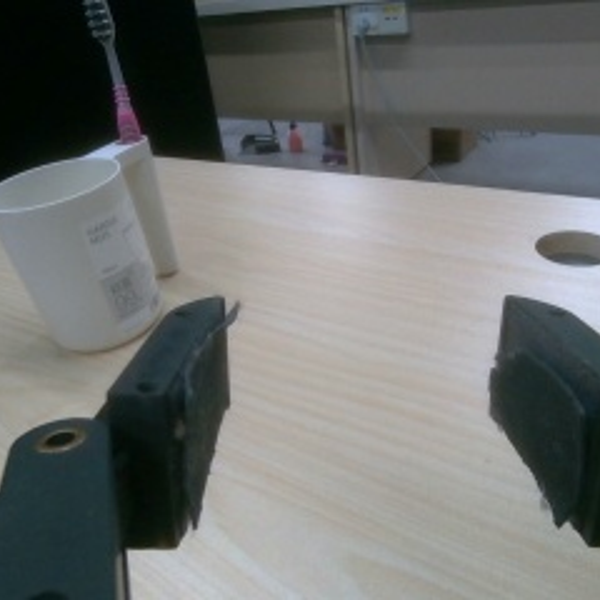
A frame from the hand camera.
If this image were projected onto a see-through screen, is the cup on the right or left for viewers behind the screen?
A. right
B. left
A
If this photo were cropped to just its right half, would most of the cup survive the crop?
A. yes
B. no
B
